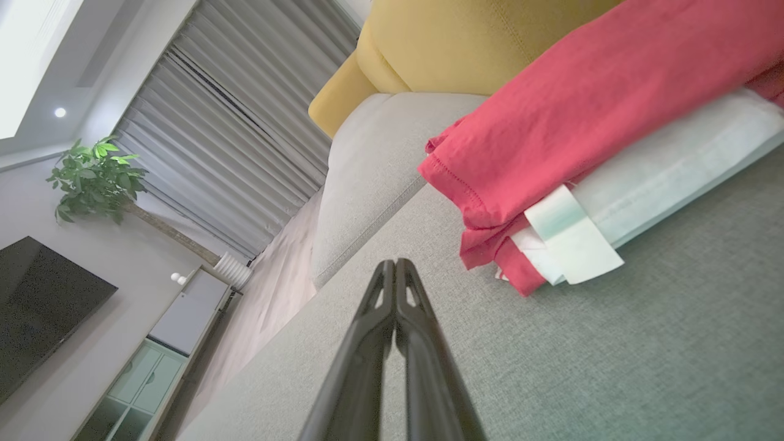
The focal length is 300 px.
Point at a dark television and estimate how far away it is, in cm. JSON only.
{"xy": [69, 288], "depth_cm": 207.7}
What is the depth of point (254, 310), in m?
2.29
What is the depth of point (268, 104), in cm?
327.2
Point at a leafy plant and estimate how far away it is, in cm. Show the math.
Pixel: (96, 176)
Edge pixels: (94, 214), (98, 141)
Size in pixels = √((98 − 94)² + (214 − 141)²) = 73 px
True size ≈ 67.0 cm
Distance = focal length × true size / size in pixels = 300 × 67.0 / 73 = 275.3 cm
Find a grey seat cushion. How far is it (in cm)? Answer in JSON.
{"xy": [352, 199], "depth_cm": 69.3}
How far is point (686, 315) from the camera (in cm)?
12.2
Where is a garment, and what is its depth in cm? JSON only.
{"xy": [668, 52], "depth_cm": 14.9}
